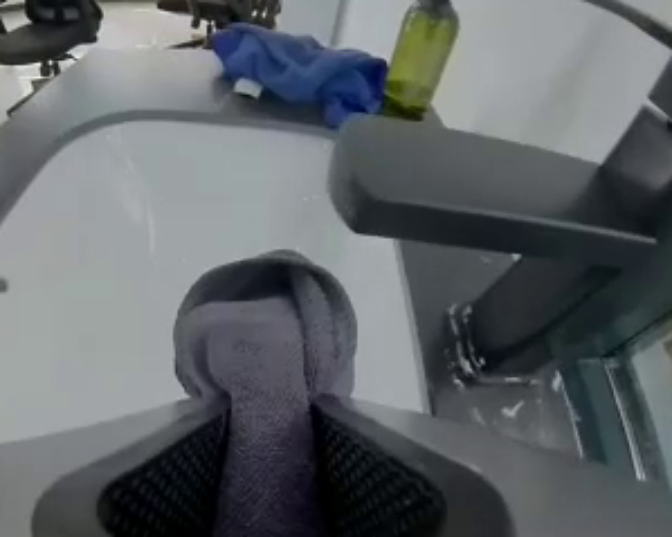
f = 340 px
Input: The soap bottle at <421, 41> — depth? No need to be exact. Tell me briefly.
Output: Around 30 cm.
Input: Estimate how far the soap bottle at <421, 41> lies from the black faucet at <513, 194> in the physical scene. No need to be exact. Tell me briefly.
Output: Around 30 cm.
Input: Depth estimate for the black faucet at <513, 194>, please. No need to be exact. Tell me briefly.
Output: The depth is 9 cm.
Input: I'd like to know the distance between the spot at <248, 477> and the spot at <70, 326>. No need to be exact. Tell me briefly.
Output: I get 15 cm.
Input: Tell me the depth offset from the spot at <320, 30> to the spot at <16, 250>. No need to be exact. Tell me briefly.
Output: Close to -132 cm.
